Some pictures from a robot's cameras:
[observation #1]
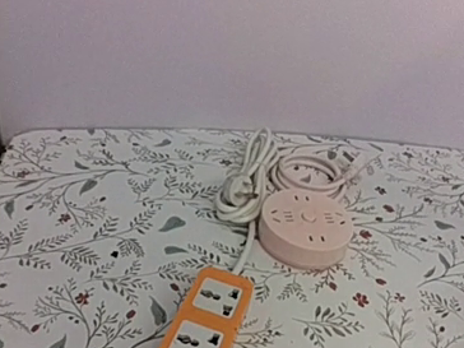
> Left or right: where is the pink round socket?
Right.
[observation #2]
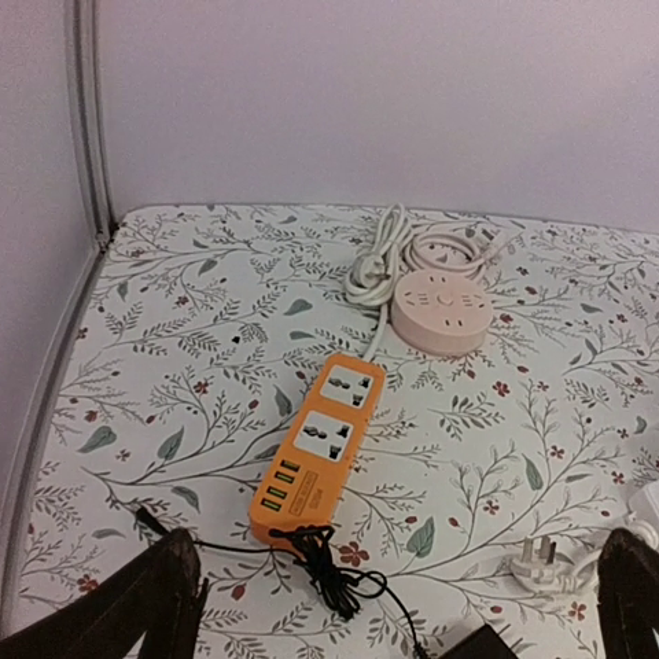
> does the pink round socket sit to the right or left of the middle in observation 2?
Right.
